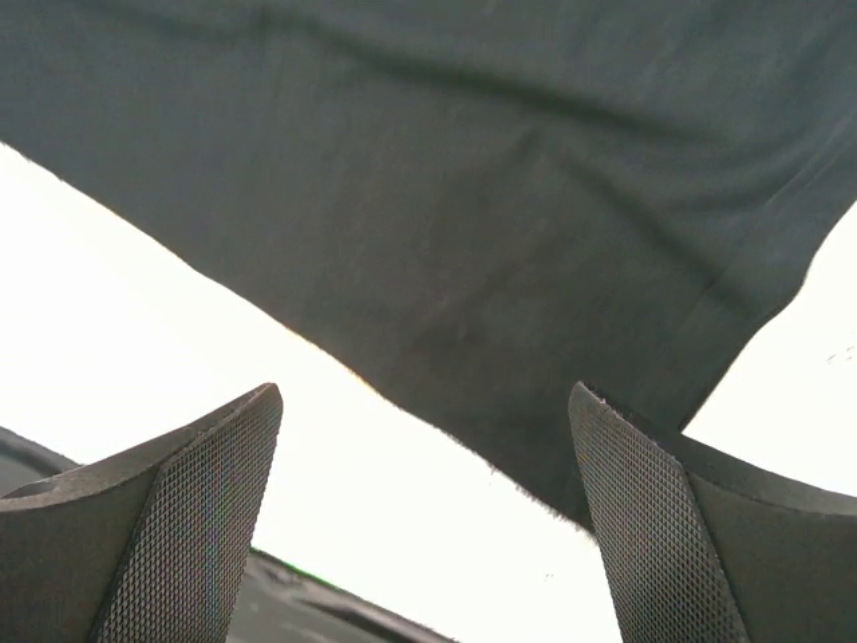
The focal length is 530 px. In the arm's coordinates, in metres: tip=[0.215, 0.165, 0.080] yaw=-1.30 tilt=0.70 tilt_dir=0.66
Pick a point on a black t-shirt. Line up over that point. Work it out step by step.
Black t-shirt: at (504, 201)
Spot straight below the gripper: (479, 337)
Offset right in the picture: about 0.009 m
Offset up in the picture: about 0.054 m
Picture right, in the arm's axes = (cos(yaw), sin(yaw)) = (cos(-1.30), sin(-1.30)) = (0.267, -0.964)
Picture up, in the arm's axes = (-sin(yaw), cos(yaw)) = (0.964, 0.267)
Move = offset right * picture right + offset up * picture up = 0.009 * (0.267, -0.964) + 0.054 * (0.964, 0.267) = (0.054, 0.006) m
New position = tip + move = (0.215, 0.165) + (0.054, 0.006) = (0.269, 0.171) m
Distance to move = sqrt(0.054^2 + 0.006^2) = 0.054 m
Lined up before the move (within 0.02 m)? 0.054 >= 0.02, so no
